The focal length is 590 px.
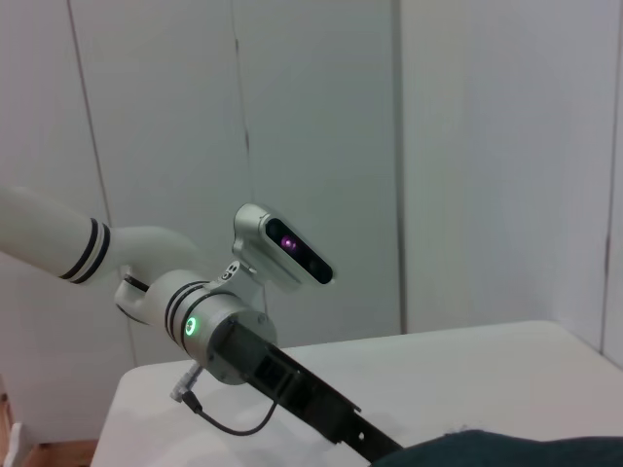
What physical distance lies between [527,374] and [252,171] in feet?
3.082

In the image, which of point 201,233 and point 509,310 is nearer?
point 509,310

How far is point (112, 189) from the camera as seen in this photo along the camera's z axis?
1.497 metres

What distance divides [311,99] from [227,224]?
387 mm

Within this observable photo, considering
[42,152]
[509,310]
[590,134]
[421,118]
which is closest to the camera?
[590,134]

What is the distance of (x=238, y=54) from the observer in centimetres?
139.0

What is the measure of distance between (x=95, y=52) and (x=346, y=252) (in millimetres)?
774

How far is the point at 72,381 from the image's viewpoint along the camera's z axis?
1711 mm

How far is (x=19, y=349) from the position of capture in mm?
1677

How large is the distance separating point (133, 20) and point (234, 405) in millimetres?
1020

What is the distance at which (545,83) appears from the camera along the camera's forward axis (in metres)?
0.777

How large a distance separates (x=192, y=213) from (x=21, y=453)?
96.0cm

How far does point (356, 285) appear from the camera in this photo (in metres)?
1.575

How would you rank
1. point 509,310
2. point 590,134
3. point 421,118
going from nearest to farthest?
point 590,134 → point 509,310 → point 421,118

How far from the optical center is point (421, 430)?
0.611m

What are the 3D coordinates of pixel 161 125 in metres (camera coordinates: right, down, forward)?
(-0.382, -0.270, 1.442)

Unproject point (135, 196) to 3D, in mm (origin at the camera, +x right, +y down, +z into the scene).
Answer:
(-463, -103, 1503)

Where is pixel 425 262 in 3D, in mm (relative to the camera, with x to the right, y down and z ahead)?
(248, 59, 1352)

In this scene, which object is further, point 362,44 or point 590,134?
point 362,44

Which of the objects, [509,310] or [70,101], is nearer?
[509,310]

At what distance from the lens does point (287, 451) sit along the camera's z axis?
1.992 ft

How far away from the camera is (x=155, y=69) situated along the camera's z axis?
140.0 cm

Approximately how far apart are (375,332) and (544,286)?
812mm
